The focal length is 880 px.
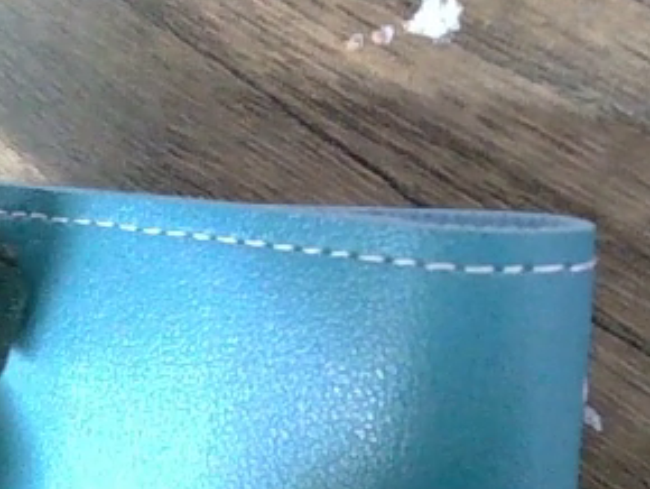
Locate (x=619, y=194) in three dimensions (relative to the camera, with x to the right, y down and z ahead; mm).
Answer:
(27, -5, 81)

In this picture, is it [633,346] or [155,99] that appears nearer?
[633,346]

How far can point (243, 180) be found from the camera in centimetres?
10.1

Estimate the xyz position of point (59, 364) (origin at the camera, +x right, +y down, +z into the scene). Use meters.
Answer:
(-0.028, 0.013, 0.093)

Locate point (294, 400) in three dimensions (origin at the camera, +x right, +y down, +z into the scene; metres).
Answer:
(-0.003, 0.014, 0.079)

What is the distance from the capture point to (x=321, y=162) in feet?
0.314

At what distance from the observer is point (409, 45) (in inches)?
3.49

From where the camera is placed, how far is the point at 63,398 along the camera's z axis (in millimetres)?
93

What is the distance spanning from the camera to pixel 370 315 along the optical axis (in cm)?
7.4

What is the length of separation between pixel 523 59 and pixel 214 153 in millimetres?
37

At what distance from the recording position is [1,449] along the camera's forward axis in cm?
10.0

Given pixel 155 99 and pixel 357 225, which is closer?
pixel 357 225

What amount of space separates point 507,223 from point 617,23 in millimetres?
21

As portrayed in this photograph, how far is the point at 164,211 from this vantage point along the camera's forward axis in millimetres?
84

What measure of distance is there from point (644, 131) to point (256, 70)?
0.136 ft

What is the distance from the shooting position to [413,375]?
0.239ft

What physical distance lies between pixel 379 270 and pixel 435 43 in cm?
2.7

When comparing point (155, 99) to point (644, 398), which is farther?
point (155, 99)

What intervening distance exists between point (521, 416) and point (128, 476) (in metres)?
0.043

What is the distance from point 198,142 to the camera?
103 mm
